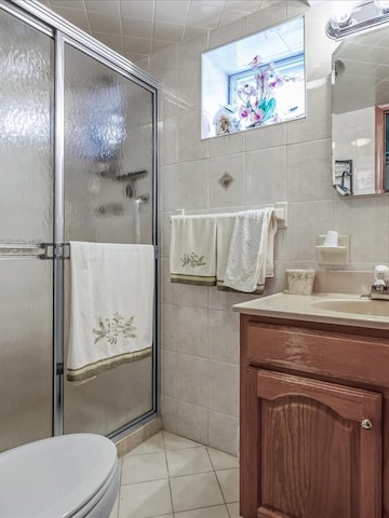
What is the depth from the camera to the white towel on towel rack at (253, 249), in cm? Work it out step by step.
Edge pixels: (259, 209), (245, 292)
Physical span across the line of sight ≈ 36.4 cm
Span in the image = √((259 − 245)² + (292 − 209)²) = 84 px
Focal length ≈ 350 px
Distance = focal length × physical span / span in the image = 350 × 36.4 / 84 = 151.7 cm
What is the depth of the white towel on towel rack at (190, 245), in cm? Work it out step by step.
Edge pixels: (193, 215), (193, 284)
Physical span across the line of sight ≈ 33.3 cm
Span in the image = 284 − 215 = 69 px
Distance = focal length × physical span / span in the image = 350 × 33.3 / 69 = 168.9 cm
